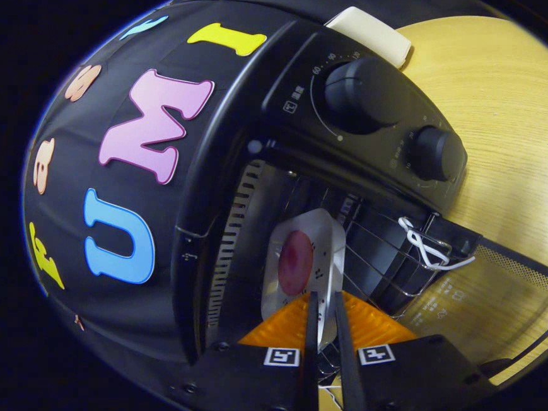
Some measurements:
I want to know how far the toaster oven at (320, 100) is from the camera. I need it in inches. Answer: I'd estimate 2.7 inches.
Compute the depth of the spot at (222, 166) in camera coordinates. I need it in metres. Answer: The depth is 0.073 metres.
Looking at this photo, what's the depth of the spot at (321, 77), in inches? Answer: It's 2.6 inches away.
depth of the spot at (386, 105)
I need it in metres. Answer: Looks like 0.062 metres.
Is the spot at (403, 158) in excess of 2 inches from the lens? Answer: Yes.
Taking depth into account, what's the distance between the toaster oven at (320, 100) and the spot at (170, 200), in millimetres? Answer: Estimated: 597 millimetres.
